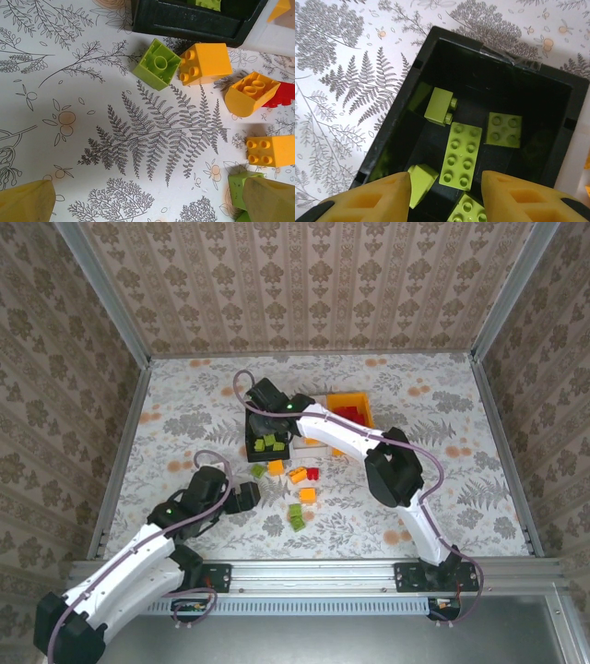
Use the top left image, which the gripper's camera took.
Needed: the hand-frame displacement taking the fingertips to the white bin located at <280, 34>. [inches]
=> right by 5.8 inches, up by 2.5 inches, forward by 6.2 inches
